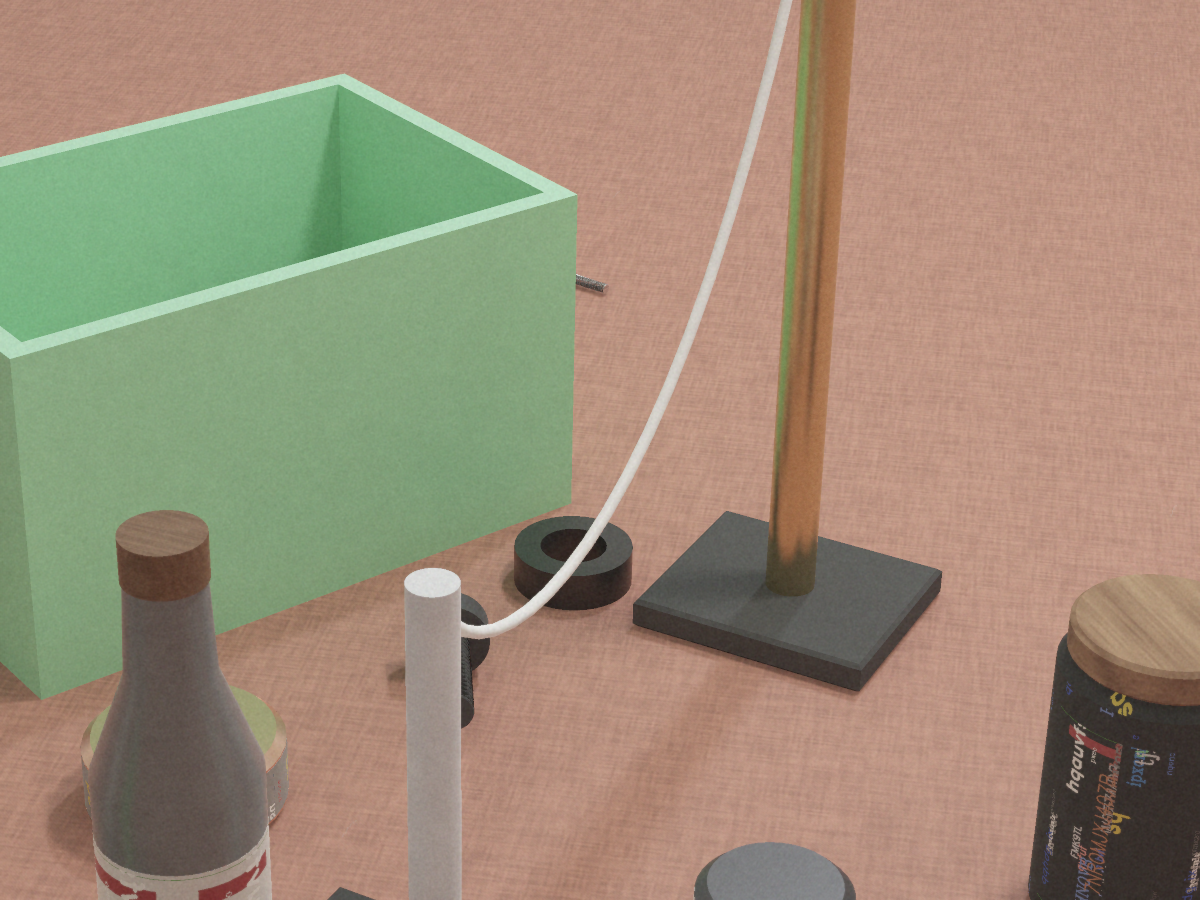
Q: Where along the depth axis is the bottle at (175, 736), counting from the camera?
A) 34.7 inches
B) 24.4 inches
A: A) 34.7 inches
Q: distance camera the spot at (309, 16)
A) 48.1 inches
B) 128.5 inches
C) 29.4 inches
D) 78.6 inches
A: D) 78.6 inches
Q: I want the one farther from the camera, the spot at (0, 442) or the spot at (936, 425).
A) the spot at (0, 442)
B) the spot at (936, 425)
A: B) the spot at (936, 425)
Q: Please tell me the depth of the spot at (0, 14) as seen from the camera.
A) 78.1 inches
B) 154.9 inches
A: A) 78.1 inches
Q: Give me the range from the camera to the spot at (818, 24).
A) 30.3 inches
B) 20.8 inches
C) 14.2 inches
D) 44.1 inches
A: D) 44.1 inches
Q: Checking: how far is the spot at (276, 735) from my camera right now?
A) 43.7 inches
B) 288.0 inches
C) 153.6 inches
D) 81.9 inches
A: A) 43.7 inches
